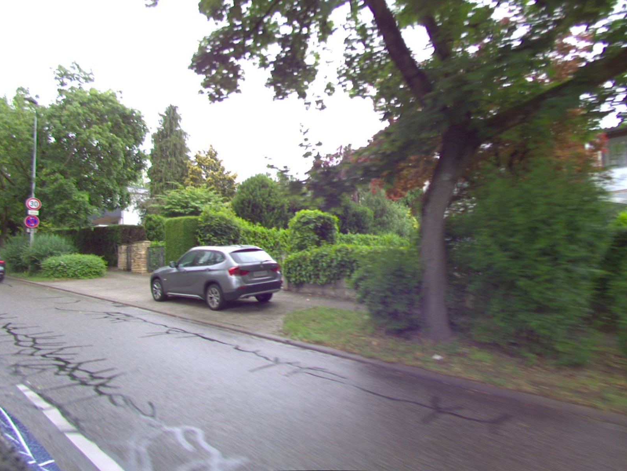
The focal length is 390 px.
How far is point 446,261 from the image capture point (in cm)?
604

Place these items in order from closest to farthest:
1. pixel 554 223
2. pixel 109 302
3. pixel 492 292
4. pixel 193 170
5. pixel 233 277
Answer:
pixel 554 223 → pixel 492 292 → pixel 233 277 → pixel 109 302 → pixel 193 170

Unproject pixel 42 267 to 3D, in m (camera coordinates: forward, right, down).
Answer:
(18.29, -12.42, 1.44)

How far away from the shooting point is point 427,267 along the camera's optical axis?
610 centimetres

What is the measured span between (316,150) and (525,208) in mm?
3304

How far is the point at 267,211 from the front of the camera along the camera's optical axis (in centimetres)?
1960

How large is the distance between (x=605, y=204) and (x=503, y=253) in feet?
4.24

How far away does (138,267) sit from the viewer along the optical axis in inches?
805

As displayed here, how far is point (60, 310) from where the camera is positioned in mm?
9577

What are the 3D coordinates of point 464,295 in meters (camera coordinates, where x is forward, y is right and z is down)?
(5.99, 2.34, 0.90)

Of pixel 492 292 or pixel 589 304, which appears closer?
pixel 589 304

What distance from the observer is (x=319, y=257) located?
11.8m

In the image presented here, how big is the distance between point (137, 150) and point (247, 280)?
17317mm

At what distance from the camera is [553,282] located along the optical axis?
15.1ft

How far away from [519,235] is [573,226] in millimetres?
583

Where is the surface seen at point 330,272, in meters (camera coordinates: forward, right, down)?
(11.50, 0.49, 1.05)

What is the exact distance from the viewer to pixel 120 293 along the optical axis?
13.5 metres

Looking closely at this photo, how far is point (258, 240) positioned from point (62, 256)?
953cm

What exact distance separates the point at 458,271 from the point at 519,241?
173 cm

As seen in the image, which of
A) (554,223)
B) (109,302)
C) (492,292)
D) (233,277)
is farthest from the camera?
(109,302)

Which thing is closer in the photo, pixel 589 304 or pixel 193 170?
pixel 589 304

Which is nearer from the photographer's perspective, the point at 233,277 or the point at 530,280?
the point at 530,280

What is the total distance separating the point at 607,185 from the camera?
4.54 metres
